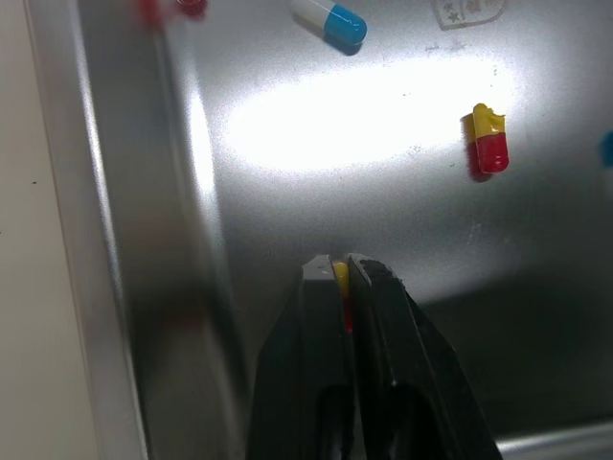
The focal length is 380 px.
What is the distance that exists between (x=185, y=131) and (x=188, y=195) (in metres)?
0.019

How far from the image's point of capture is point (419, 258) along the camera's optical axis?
0.111 m

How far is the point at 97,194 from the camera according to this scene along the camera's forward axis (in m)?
0.089

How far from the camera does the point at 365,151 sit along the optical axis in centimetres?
11.1

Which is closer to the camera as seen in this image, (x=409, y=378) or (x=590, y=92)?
(x=409, y=378)

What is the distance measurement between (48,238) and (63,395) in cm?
4.5

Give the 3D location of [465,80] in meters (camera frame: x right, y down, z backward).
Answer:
(0.046, -0.045, -0.113)

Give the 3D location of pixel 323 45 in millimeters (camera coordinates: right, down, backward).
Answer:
(4, -55, -113)

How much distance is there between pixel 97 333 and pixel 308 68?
0.091 meters

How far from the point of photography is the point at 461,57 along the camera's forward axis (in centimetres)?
11.3

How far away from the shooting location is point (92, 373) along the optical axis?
87mm

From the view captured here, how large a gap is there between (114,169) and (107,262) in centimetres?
2.3

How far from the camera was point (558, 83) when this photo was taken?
0.371 ft

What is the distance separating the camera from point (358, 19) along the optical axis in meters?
0.105

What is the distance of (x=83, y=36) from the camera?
91 millimetres

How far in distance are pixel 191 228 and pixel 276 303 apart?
33mm

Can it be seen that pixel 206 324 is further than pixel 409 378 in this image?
Yes

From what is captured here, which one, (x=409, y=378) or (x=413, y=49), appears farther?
(x=413, y=49)

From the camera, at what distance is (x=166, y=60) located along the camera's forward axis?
0.112 m

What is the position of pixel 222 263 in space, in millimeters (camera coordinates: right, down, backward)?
(-25, 10, -110)

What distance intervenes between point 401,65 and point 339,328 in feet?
0.274
